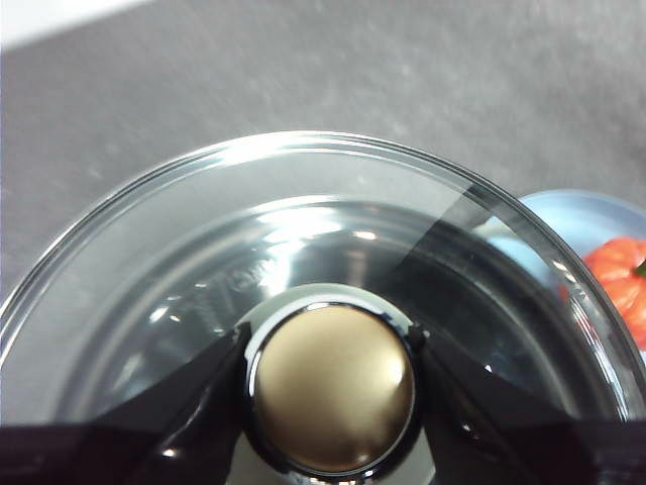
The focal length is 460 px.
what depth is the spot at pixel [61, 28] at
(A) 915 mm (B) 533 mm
B
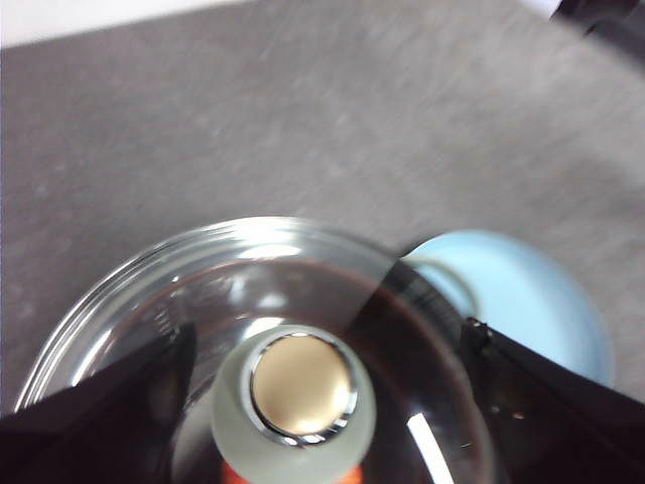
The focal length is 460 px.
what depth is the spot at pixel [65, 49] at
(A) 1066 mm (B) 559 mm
B
